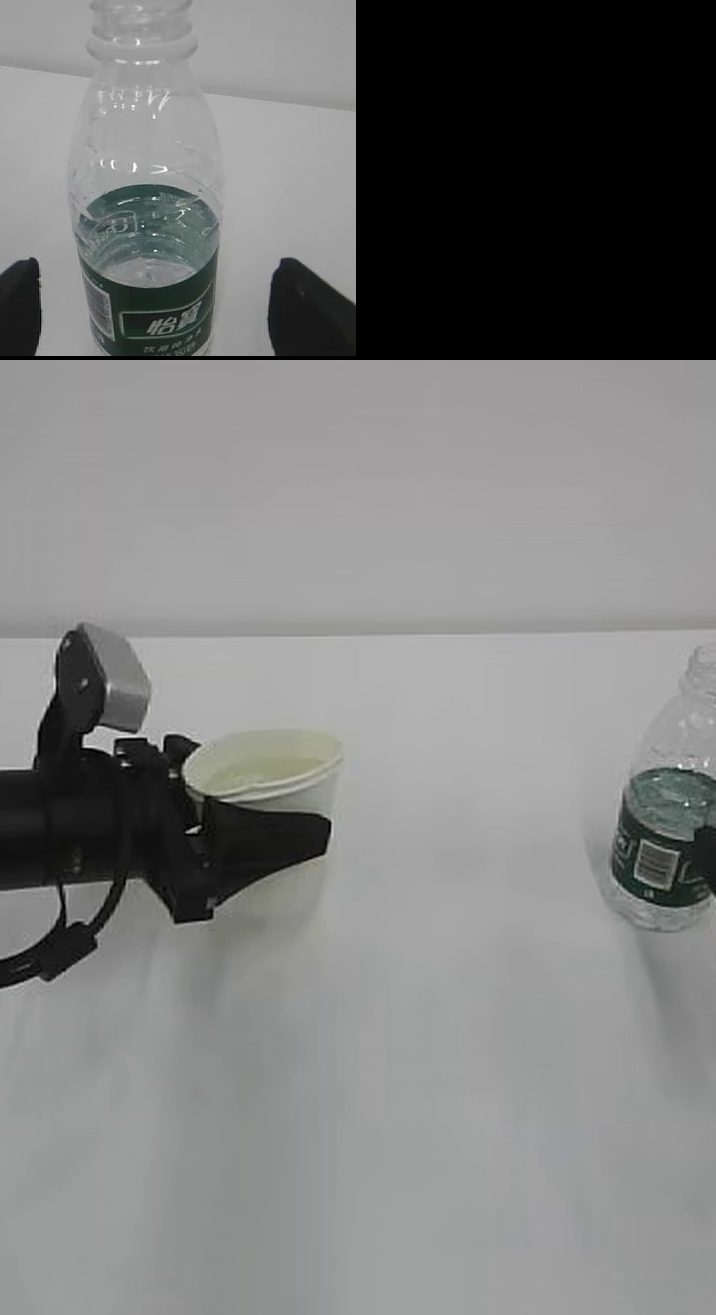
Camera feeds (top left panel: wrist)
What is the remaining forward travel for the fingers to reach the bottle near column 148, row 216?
About 32 mm.

